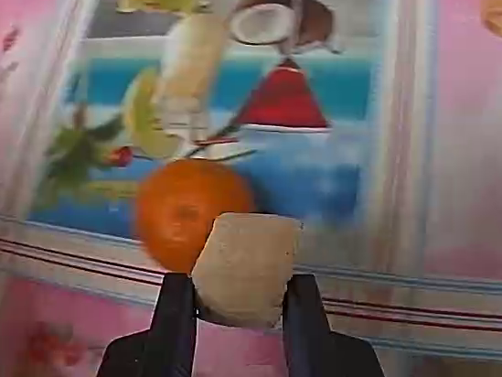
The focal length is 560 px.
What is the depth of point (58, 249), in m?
0.198
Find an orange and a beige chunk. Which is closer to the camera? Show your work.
Orange: at (181, 199), depth ≈ 16.2 cm
Beige chunk: at (247, 261), depth ≈ 12.2 cm
Depths: 12.2 < 16.2
Closer to the camera: beige chunk
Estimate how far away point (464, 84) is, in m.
0.181
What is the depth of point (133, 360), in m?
0.090
